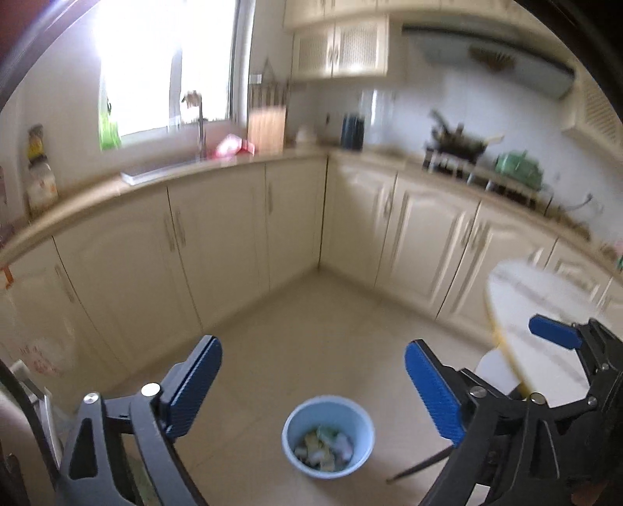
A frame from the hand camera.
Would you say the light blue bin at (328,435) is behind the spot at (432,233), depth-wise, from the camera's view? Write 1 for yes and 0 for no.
0

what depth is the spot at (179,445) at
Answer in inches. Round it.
roughly 25 inches

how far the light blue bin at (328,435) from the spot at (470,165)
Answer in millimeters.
roughly 1253 millimeters

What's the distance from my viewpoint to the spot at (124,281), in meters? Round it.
roughly 0.68 meters

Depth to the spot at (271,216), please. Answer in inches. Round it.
roughly 44 inches

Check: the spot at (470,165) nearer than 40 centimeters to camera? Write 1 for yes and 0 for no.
0

